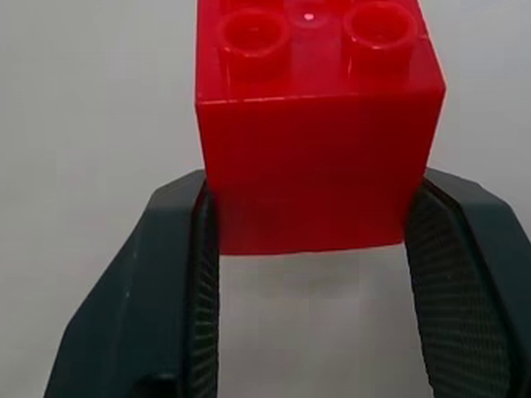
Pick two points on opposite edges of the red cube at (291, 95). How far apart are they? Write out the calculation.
Real span ≈ 3.0 cm
Edge pixels: (195, 101), (445, 87)
Span in the image = sqrt((445 - 195)^2 + (101 - 87)^2) = 250 px
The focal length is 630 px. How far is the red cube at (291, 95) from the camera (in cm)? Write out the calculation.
Depth = focal length * real span / span in the image = 630 * 3.0 / 250 = 7.6 cm
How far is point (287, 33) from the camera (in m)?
0.077
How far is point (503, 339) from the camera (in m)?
0.061
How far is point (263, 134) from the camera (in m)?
0.080
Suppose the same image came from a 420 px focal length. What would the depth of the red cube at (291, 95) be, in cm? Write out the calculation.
Depth = focal length * real span / span in the image = 420 * 3.0 / 250 = 5.0 cm
